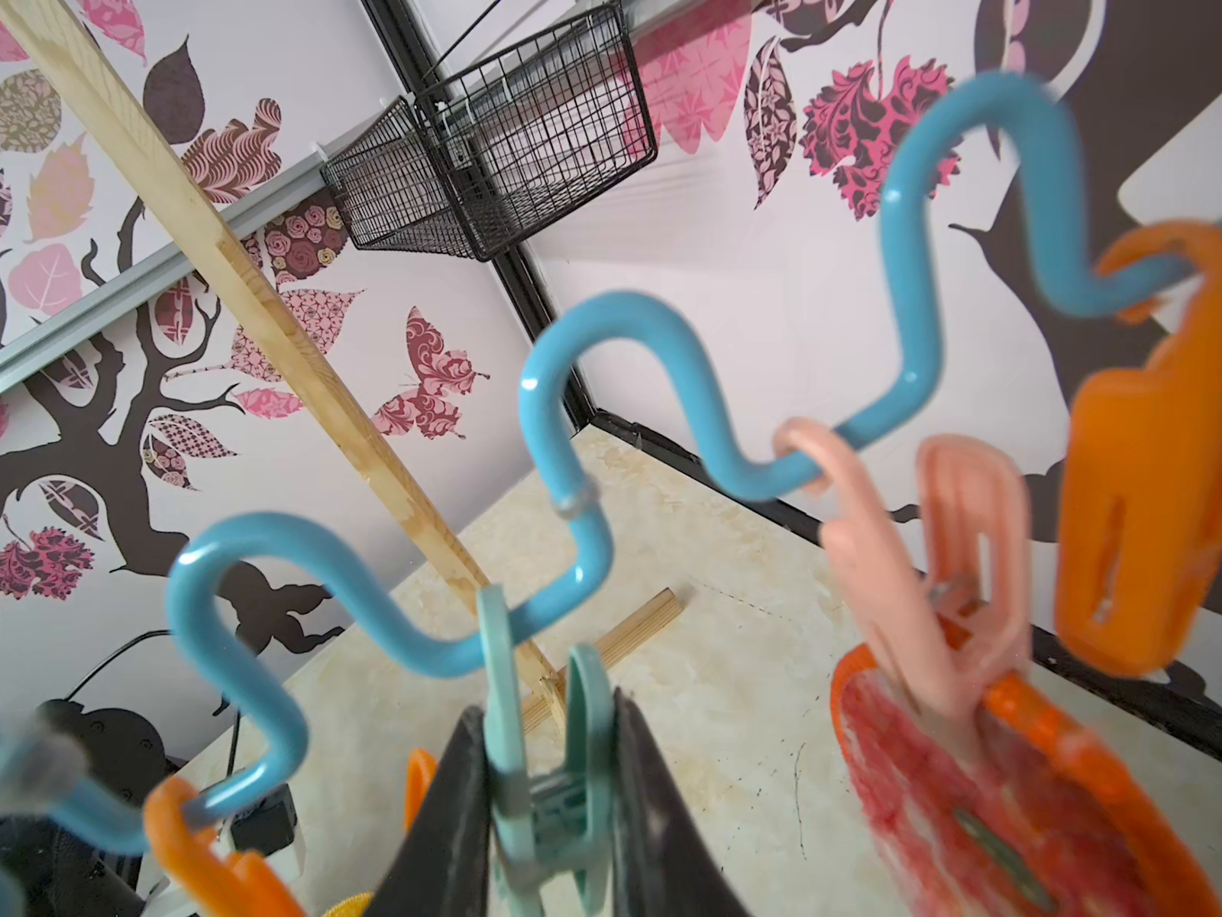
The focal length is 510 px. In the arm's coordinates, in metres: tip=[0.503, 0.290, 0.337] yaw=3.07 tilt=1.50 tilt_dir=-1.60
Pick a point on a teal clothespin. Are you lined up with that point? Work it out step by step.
Teal clothespin: pixel (544, 793)
Going straight down, the gripper lands at: (547, 734)
Gap right in the picture ~ -0.001 m
Gap up in the picture ~ -0.009 m
Picture right, in the arm's axes = (cos(yaw), sin(yaw)) = (cos(3.07), sin(3.07)) = (-0.997, 0.072)
Picture up, in the arm's axes = (-sin(yaw), cos(yaw)) = (-0.072, -0.997)
Move = gap right * picture right + gap up * picture up = -0.001 * (-0.997, 0.072) + (-0.009) * (-0.072, -0.997) = (0.002, 0.009) m
New position = tip + move = (0.503, 0.290) + (0.002, 0.009) = (0.505, 0.299) m
Length of the move = sqrt(0.002**2 + 0.009**2) = 0.009 m
Lined up (within 0.02 m)? 0.009 < 0.02, so yes
